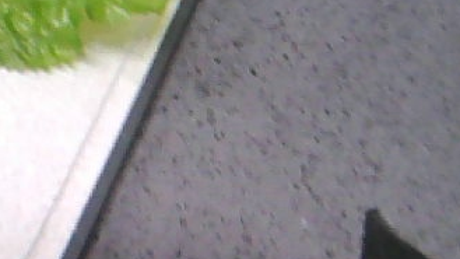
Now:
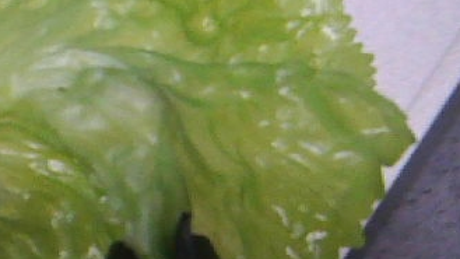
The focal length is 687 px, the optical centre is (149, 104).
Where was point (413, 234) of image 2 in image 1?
[171, 133]
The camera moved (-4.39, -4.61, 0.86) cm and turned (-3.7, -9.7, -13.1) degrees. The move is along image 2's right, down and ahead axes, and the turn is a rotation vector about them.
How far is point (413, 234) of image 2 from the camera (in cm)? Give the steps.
Same point in image 1: (171, 133)
Lens distortion: small
Without the rotation = (171, 133) rotated by (3.7, 9.7, 13.1) degrees = (286, 107)
Parallax in x = 286 - 413 = -127 px
Pixels from centre = 286 - 149 = 137 px
Depth = (focal length * move right - pixels from centre * move ahead) / parallax = (687 * (-4.39) - 137 * 0.86) / (-127) = (-3015.93 - 117.82) / (-127) = -3133.75 / (-127) = 24.7 cm
